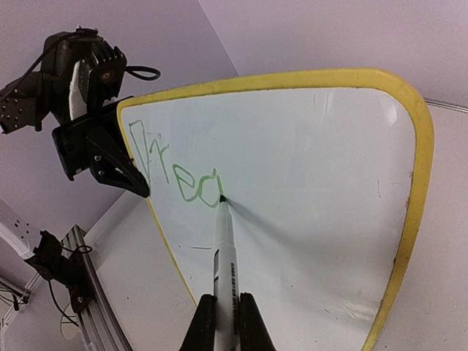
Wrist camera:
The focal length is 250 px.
Q1. Robot, is the board at pixel <319, 161> under 30 mm from your finger tips?
A: No B: Yes
A1. A

Q2. How much space is there between your fingertips and the marker at pixel <227, 290>?
A2. 11 mm.

